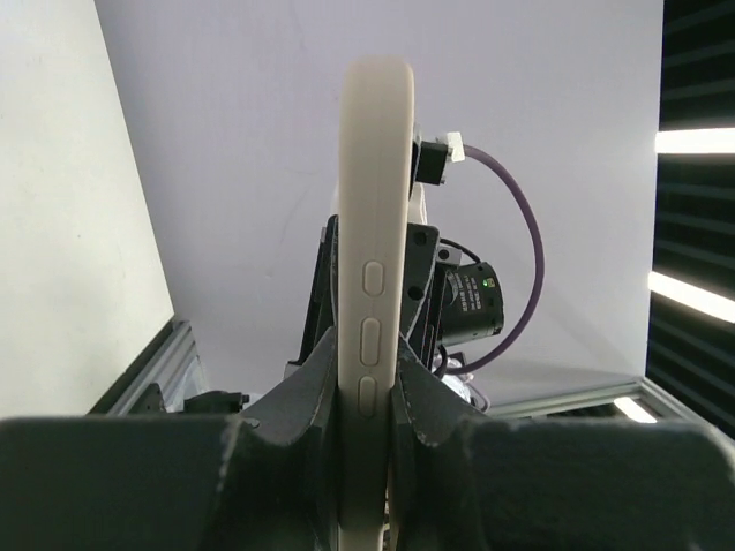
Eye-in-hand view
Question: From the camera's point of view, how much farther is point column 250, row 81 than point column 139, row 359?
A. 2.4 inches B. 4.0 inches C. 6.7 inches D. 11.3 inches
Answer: B.

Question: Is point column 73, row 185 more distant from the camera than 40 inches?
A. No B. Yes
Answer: A.

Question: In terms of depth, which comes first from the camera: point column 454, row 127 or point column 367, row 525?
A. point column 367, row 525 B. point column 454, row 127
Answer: A.

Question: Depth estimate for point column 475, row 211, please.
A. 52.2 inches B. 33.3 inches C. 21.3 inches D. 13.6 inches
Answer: B.

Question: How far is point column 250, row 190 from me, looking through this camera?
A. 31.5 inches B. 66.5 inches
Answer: A.

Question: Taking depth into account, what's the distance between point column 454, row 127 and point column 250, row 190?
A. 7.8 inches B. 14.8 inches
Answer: B.

